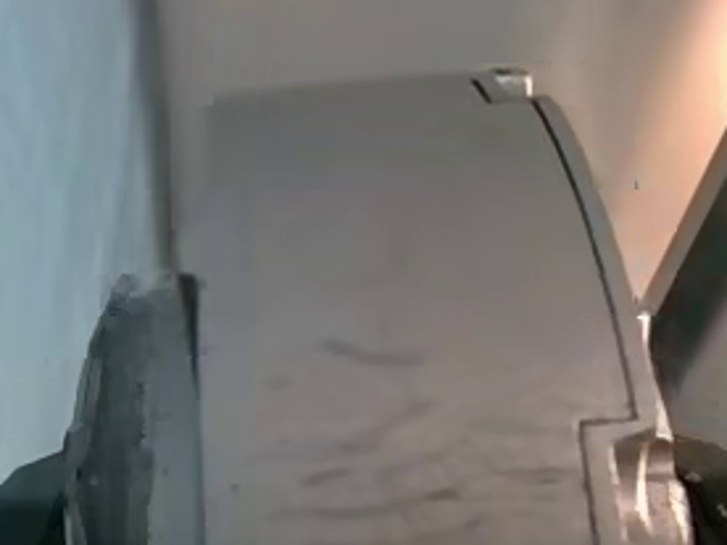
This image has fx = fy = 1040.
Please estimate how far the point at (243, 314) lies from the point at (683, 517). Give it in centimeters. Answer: 3.2 cm
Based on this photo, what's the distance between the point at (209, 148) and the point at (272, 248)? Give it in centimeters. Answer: 1.4 cm
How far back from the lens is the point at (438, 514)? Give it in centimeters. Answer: 6.6 cm
